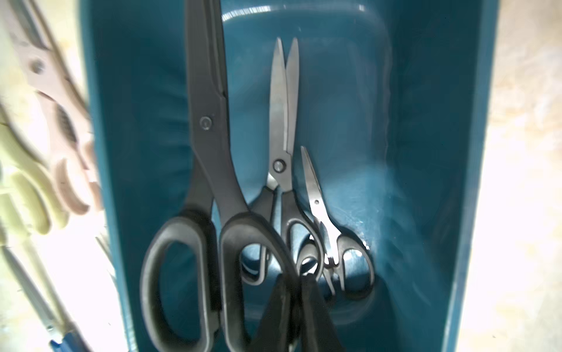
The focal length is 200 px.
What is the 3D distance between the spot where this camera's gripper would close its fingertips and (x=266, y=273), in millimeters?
73

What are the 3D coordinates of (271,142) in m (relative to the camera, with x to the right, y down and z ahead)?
(-0.009, -0.021, 0.142)

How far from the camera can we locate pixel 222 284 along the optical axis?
86mm

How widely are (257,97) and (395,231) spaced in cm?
13.0

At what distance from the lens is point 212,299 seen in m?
0.09

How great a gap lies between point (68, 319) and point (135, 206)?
0.21 m

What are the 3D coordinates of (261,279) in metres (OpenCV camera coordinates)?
(-0.019, 0.080, 0.160)

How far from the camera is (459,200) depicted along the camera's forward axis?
0.276ft

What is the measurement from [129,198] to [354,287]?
163 mm

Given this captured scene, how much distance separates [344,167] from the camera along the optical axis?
0.14 meters

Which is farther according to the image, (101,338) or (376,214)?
(101,338)

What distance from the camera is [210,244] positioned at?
87mm

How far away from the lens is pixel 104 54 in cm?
9.0

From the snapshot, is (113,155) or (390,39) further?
(390,39)

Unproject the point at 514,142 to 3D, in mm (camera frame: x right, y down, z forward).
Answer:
(152, -19, 129)

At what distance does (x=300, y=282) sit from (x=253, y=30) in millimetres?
147

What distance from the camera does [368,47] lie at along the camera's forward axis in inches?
5.05

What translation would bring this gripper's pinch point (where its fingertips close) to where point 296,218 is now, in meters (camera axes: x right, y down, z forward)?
(0.009, -0.019, 0.052)

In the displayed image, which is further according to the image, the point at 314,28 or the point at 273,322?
the point at 314,28

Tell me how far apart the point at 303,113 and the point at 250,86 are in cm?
4.2

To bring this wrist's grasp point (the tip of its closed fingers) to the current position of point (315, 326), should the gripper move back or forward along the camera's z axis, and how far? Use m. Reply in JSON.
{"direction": "back", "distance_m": 0.032}

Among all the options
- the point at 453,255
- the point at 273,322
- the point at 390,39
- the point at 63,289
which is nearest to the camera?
the point at 273,322

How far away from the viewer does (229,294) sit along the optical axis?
8.6 cm

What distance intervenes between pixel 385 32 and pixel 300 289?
147 millimetres

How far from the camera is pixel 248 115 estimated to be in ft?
0.48

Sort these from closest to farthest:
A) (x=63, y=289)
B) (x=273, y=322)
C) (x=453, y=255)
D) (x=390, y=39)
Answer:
1. (x=273, y=322)
2. (x=453, y=255)
3. (x=390, y=39)
4. (x=63, y=289)

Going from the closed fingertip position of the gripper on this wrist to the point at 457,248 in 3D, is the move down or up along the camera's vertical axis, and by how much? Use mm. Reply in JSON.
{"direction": "up", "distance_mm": 21}
